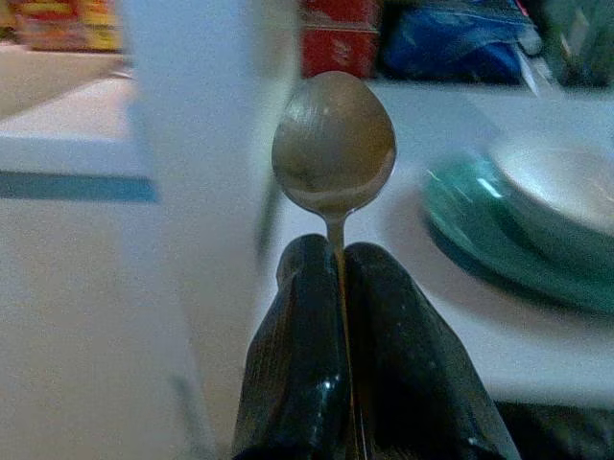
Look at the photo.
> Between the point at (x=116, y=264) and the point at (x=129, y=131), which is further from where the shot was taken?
The point at (x=116, y=264).
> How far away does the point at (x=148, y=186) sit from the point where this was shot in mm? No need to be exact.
~323mm.
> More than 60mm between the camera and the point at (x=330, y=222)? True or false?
True.
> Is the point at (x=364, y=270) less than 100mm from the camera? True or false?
True.
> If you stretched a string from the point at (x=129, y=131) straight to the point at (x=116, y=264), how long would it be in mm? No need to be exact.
~154mm.
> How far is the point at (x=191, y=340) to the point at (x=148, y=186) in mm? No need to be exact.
~202mm.
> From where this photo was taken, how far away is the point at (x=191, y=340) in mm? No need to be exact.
~442mm.
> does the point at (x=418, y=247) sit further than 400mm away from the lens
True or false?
False.
